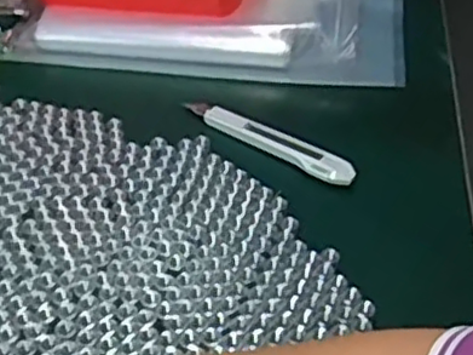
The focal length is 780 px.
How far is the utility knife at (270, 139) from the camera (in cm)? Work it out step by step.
Edges: (183, 105), (355, 179)
Actual span across the line of sight ~ 13.4 cm
Span in the image = sqrt((355 - 183)**2 + (179 - 105)**2) = 187 px
Depth = focal length * actual span / span in the image = 780 * 13.4 / 187 = 55.9 cm
